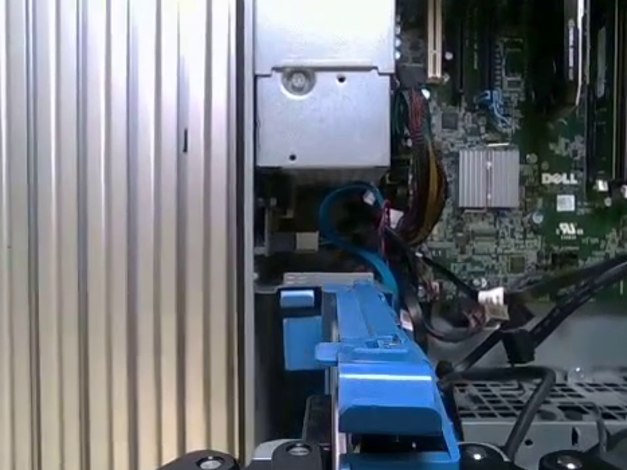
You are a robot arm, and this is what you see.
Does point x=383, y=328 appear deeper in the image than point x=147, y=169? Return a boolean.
False
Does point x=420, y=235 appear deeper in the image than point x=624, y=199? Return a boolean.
False
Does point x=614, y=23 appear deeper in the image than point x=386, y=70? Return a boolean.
True
